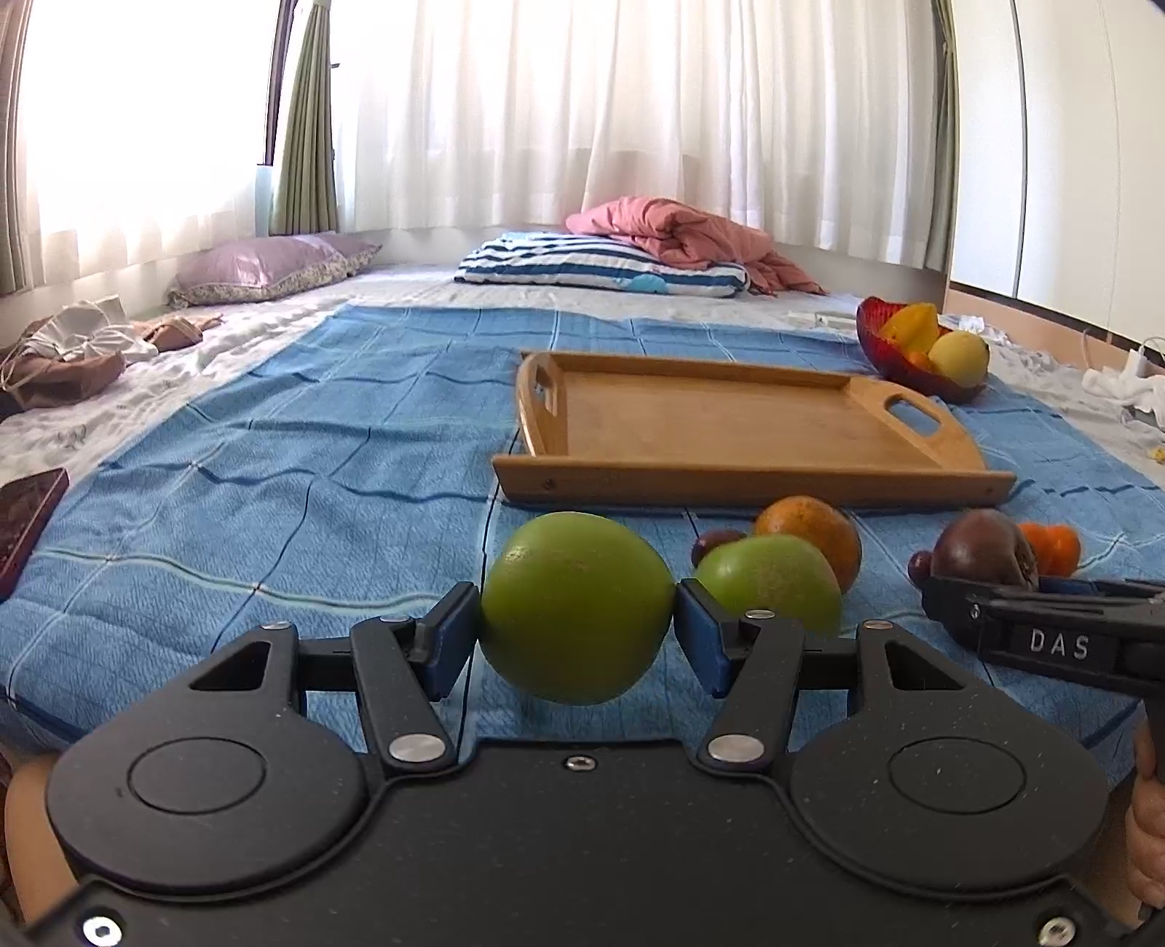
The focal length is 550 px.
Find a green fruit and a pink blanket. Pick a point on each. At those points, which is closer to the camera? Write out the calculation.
Green fruit: pixel (576, 596), depth ≈ 12.9 cm
Pink blanket: pixel (685, 238), depth ≈ 121.5 cm
Compare the depths: 12.9 < 121.5
Closer: green fruit
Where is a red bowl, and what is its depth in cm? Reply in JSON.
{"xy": [875, 310], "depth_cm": 68.3}
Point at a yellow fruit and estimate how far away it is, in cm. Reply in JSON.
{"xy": [960, 356], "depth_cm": 55.8}
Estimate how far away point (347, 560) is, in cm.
23.6
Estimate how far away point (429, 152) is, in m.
1.583
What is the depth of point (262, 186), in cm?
134.6
